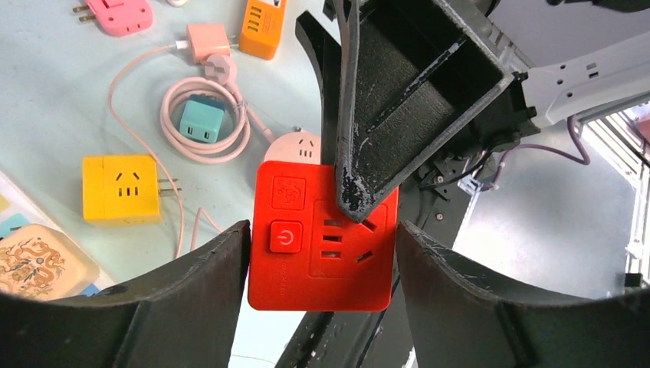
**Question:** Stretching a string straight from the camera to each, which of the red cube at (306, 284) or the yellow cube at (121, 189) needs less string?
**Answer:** The red cube

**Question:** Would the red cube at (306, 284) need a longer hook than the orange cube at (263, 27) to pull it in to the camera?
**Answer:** No

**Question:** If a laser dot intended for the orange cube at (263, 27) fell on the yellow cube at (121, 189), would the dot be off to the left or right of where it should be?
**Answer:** Left

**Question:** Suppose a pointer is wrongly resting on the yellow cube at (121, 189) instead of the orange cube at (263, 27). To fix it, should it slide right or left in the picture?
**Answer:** Right

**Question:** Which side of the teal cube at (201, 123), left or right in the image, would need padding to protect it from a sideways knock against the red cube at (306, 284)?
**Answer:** Right

